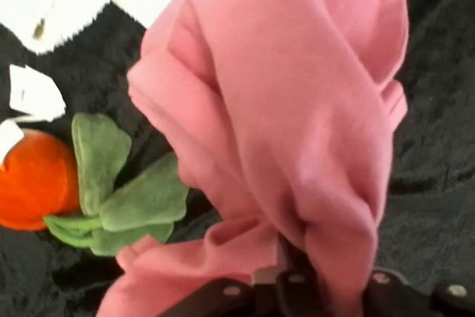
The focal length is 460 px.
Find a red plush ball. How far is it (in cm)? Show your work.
Location: (26, 178)
Opposite edges: (21, 139), (30, 230)
Size in pixels = sqrt((30 - 21)^2 + (230 - 139)^2) = 91 px
True size ≈ 6.7 cm
Depth = focal length * true size / size in pixels = 460 * 6.7 / 91 = 33.9 cm
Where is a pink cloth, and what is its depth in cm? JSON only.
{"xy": [290, 94], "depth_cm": 11.9}
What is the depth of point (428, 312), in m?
0.10
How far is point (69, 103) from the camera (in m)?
0.37
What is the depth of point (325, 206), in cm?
12.3
